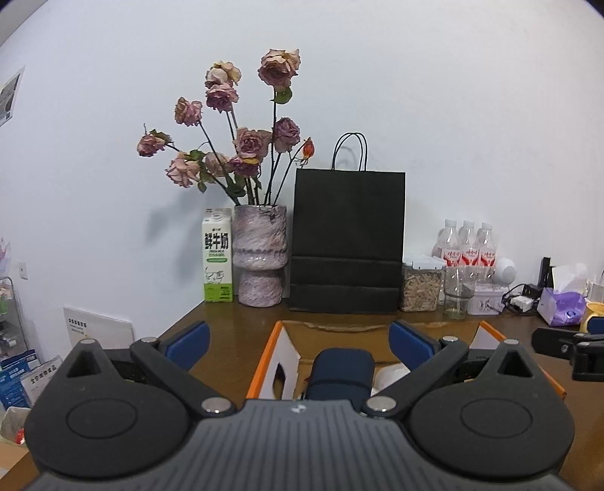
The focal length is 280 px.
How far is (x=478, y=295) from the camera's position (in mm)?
590

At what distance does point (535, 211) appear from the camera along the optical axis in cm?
65.2

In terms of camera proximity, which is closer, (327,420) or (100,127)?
(327,420)

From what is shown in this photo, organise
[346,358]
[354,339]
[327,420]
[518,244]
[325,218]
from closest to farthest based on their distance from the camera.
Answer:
[327,420], [346,358], [354,339], [325,218], [518,244]

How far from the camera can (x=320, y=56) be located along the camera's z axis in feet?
2.153

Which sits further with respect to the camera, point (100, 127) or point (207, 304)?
point (100, 127)

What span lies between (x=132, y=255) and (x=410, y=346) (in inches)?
35.86

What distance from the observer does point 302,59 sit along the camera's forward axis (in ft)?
2.173

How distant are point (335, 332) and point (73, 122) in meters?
1.190

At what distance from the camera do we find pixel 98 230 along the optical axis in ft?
2.640

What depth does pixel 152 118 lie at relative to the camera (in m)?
0.729

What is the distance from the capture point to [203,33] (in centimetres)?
66.9

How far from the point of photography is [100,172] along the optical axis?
0.773 meters

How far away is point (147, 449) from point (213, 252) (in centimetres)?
65.6

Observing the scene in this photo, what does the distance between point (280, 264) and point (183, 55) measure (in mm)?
739

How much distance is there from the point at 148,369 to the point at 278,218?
22.61 inches

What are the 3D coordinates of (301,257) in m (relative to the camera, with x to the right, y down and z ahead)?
(0.003, 0.010, 0.639)

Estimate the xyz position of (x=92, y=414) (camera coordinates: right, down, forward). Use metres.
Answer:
(-0.047, 0.037, 0.043)

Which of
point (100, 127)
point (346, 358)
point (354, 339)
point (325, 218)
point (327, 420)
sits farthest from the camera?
point (100, 127)

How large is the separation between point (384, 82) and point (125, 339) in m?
1.186

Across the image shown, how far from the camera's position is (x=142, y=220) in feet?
2.566

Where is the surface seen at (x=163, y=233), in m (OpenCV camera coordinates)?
(-0.410, -0.056, 0.782)

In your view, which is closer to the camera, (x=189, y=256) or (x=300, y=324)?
(x=300, y=324)
